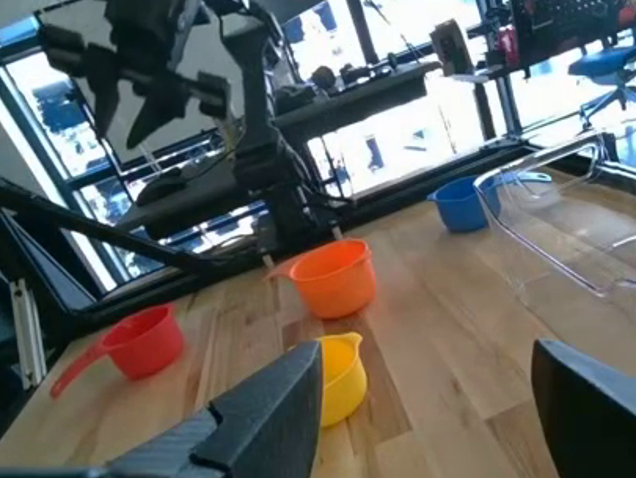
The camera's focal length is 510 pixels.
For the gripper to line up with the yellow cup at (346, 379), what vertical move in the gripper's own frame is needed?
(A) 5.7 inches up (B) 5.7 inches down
B

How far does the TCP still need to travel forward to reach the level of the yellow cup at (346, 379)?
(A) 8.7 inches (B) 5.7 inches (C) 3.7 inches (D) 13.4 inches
A

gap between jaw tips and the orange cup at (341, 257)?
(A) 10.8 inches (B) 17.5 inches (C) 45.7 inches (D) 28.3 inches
B

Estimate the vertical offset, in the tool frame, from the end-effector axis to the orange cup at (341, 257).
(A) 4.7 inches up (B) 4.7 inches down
B

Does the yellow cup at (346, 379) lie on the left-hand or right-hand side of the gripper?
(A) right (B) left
B

